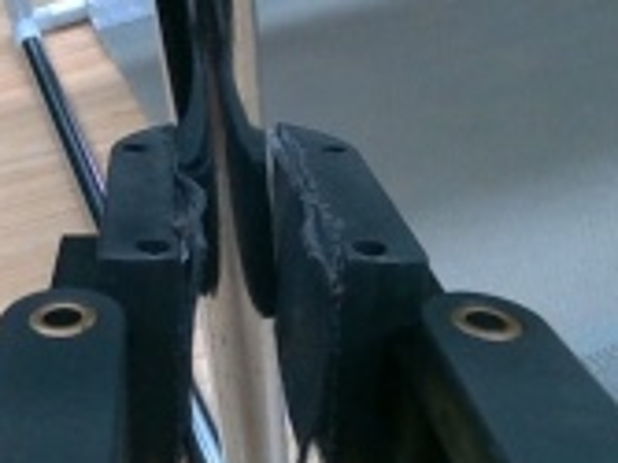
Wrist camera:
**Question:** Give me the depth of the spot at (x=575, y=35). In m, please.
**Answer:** I'd say 0.317 m.

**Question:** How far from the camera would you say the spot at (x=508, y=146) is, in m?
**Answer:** Its depth is about 0.270 m.

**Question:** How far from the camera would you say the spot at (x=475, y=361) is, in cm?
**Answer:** Maybe 7.2 cm.

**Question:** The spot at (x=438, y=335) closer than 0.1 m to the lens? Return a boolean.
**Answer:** true

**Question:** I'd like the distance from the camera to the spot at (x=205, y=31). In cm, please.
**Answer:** Somewhere near 7.8 cm.

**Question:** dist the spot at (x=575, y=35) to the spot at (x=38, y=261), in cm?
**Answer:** Roughly 21.4 cm.

